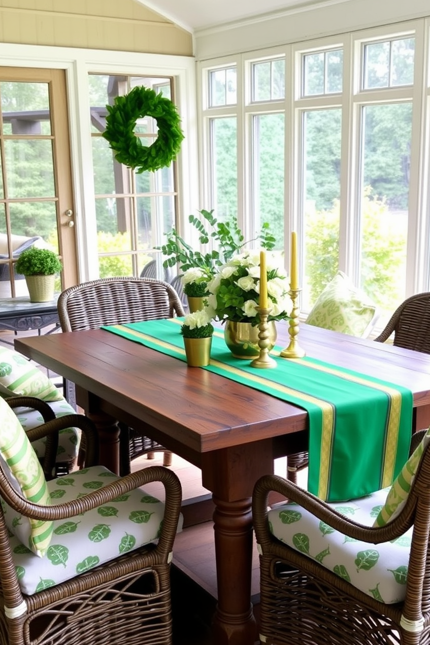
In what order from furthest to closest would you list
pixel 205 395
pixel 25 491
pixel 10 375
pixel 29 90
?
pixel 29 90
pixel 10 375
pixel 205 395
pixel 25 491

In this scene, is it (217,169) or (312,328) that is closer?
(312,328)

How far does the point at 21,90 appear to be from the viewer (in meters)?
5.25

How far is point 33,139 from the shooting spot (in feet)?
17.5

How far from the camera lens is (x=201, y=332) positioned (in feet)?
8.29

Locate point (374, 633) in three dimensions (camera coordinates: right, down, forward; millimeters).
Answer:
(371, 724, 1772)

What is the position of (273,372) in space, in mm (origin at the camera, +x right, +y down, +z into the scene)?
(189, 160, 2449)

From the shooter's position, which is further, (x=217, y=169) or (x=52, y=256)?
(x=217, y=169)

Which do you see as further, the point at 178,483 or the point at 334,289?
the point at 334,289

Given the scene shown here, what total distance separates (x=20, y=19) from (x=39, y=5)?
7.0 inches

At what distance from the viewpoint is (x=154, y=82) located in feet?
19.2

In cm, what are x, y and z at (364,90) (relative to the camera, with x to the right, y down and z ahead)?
(90, -140, 462)

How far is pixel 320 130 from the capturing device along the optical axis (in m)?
5.02

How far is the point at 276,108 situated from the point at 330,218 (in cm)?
91

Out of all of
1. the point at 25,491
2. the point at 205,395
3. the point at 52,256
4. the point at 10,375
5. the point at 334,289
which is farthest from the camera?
the point at 52,256

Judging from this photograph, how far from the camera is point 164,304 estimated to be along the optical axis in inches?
148

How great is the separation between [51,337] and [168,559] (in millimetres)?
1318

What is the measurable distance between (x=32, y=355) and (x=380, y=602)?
5.56ft

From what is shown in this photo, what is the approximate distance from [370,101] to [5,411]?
3.43 m

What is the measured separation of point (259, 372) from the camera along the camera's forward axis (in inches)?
96.7

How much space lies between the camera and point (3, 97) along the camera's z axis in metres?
5.19

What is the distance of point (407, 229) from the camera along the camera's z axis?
4427 millimetres

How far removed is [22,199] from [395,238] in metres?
2.58
